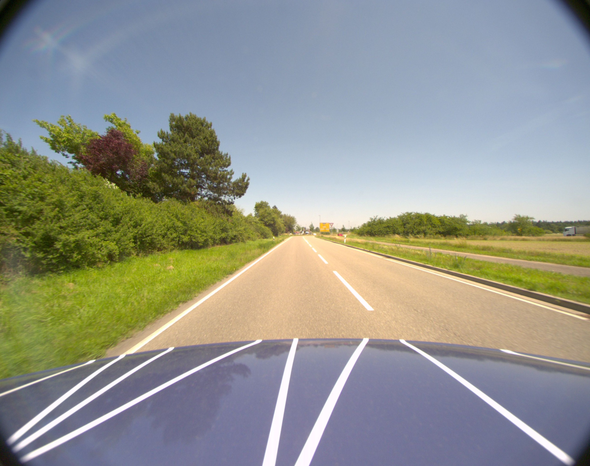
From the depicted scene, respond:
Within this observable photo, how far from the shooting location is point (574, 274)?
7.72 m

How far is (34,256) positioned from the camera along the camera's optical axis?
19.8 feet

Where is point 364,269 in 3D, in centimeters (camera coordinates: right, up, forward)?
(292, -147, 884)

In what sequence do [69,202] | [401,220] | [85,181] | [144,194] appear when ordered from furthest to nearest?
[401,220], [144,194], [85,181], [69,202]

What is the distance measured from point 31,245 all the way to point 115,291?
252 cm

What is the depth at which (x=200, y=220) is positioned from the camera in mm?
15799

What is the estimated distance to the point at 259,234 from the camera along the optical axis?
131 feet

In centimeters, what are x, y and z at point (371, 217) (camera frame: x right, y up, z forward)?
(2588, 605, 7123)

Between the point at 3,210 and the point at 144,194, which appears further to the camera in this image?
the point at 144,194

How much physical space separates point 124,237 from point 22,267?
324 cm

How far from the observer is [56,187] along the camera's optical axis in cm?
736

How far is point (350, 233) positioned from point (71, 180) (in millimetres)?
67296

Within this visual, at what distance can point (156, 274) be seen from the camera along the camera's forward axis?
7748 mm

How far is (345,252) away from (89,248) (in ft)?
47.4

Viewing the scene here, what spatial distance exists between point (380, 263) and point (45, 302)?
466 inches

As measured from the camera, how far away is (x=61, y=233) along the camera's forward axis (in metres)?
6.93

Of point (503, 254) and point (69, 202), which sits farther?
point (503, 254)

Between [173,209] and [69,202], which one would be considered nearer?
[69,202]

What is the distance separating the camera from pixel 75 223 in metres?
6.67

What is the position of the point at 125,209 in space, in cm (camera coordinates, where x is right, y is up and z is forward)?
(-800, 120, 969)

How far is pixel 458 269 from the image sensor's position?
331 inches

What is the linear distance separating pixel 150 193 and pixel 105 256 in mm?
15641

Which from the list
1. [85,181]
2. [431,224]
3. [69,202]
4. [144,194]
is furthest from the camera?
[431,224]
